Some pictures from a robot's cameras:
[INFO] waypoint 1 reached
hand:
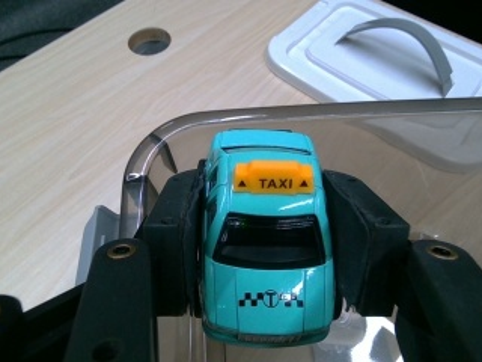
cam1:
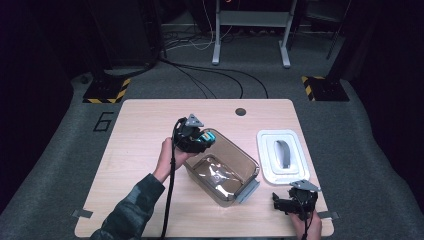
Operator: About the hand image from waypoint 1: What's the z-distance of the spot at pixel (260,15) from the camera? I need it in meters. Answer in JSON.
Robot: {"value_m": 0.401}
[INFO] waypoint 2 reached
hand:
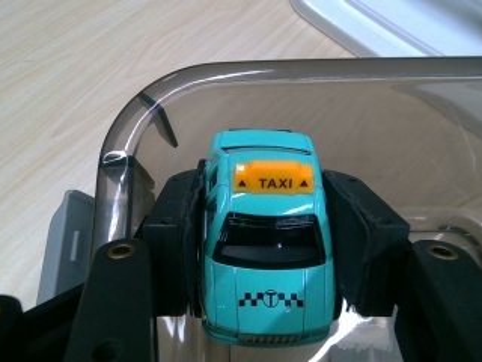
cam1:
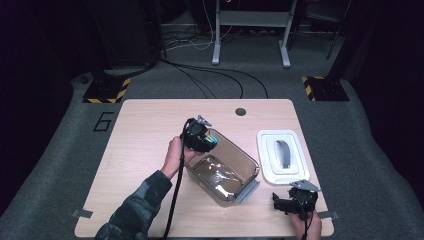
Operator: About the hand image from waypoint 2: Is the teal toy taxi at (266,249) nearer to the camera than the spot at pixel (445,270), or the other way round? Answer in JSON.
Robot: {"value": "spot at pixel (445,270)"}
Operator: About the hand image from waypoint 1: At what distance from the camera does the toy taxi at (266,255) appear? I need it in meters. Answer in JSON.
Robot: {"value_m": 0.084}
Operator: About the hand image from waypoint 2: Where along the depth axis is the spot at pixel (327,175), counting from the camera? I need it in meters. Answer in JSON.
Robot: {"value_m": 0.098}
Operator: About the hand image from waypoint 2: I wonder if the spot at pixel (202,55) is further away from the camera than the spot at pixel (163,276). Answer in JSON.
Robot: {"value": true}
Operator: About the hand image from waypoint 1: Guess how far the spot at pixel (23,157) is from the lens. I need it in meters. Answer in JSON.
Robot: {"value_m": 0.293}
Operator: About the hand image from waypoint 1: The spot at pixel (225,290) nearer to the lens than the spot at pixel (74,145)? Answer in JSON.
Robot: {"value": true}
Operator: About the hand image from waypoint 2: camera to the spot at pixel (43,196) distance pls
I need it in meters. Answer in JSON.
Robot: {"value_m": 0.223}
